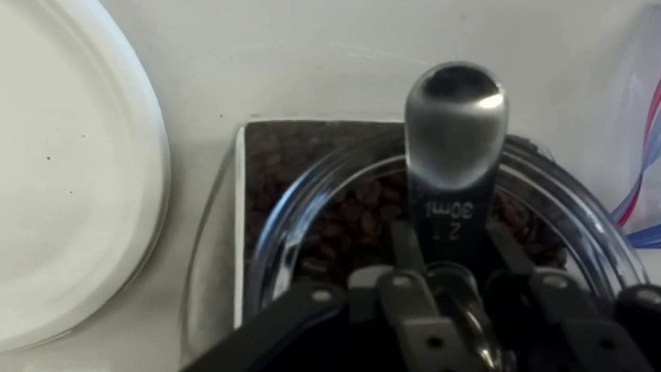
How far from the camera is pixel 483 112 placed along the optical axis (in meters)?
0.153

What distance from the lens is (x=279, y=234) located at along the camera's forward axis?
183 millimetres

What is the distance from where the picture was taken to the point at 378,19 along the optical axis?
26.8cm

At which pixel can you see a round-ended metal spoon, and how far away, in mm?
(456, 135), 156 mm

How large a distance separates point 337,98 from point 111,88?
10.5 cm

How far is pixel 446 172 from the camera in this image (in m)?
0.161

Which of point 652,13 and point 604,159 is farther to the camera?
point 604,159

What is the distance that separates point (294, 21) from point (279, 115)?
0.151 ft

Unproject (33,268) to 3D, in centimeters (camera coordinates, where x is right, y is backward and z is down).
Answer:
(-15.3, -28.9, 4.2)

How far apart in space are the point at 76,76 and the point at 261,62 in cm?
8.3

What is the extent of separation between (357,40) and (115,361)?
0.761 feet

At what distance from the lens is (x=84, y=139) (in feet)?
0.875

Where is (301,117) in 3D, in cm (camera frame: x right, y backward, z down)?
(-1.5, -28.2, -3.5)

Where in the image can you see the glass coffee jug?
(287,220)

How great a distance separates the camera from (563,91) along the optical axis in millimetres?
299

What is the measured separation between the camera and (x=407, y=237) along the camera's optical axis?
0.498ft

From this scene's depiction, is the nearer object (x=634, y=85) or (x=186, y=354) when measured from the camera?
(x=634, y=85)

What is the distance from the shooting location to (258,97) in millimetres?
275
